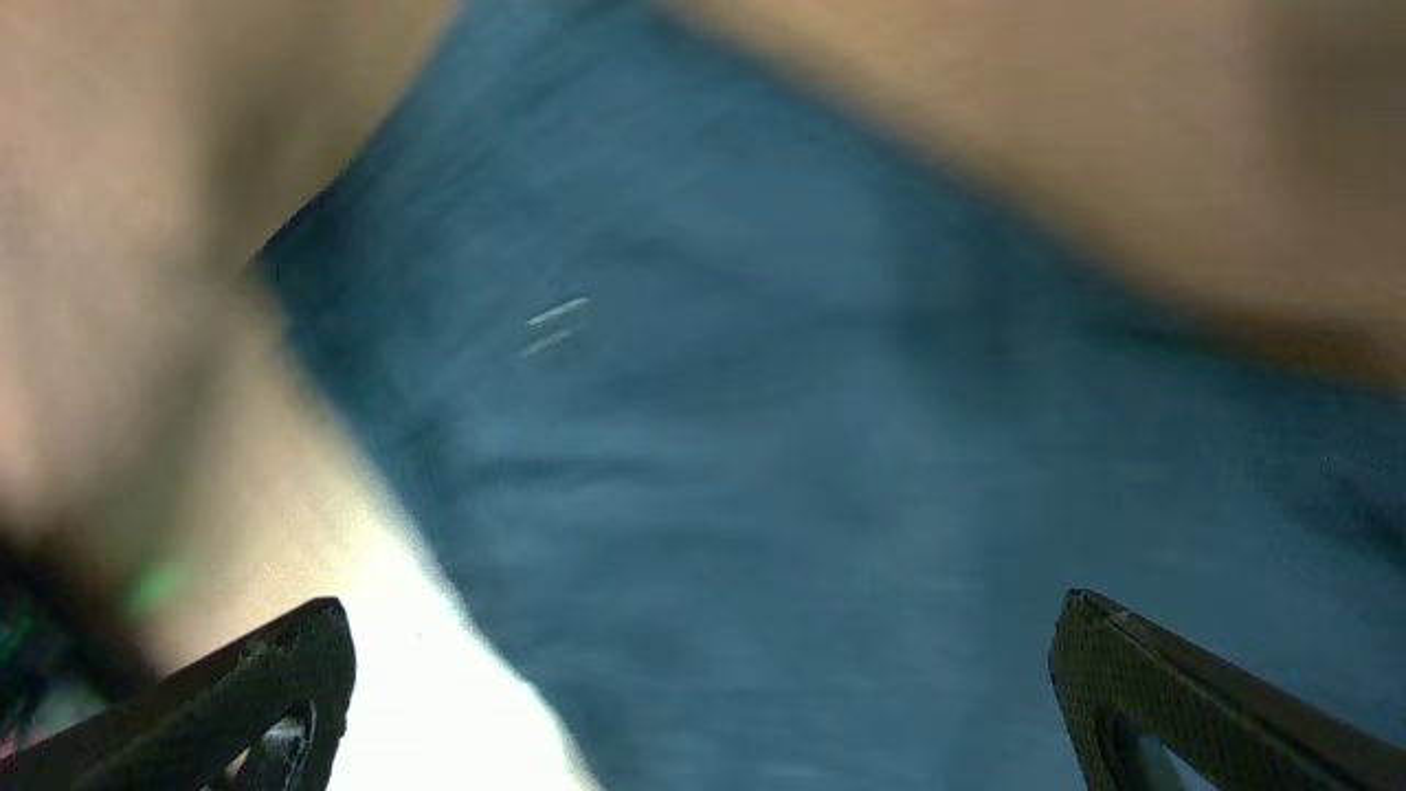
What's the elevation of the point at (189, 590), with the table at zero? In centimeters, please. 0 centimeters
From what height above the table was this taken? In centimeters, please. 28 centimeters
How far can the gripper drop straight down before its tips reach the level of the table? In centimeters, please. 19 centimeters
